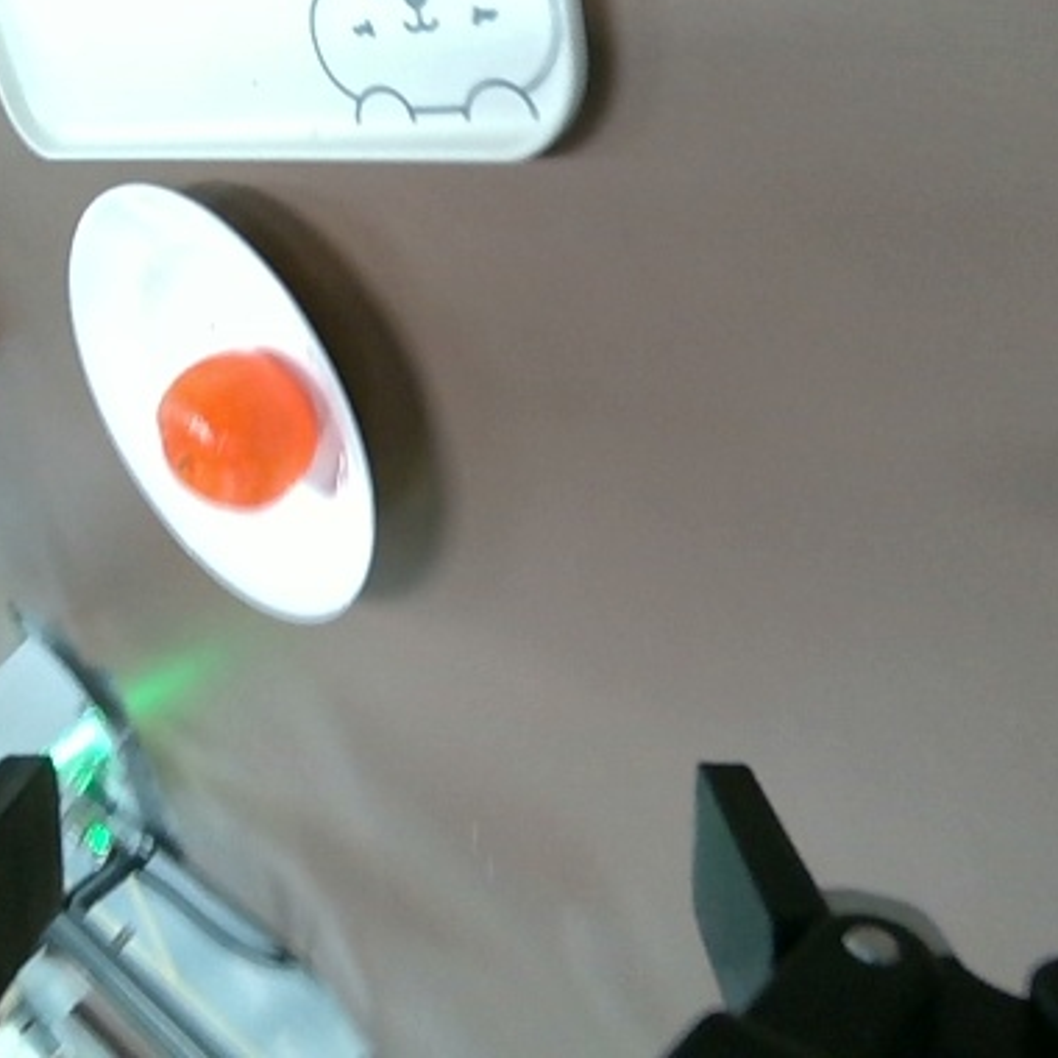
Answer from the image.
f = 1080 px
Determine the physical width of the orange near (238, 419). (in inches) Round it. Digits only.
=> 3
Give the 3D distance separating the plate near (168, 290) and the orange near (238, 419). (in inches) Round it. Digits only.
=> 4
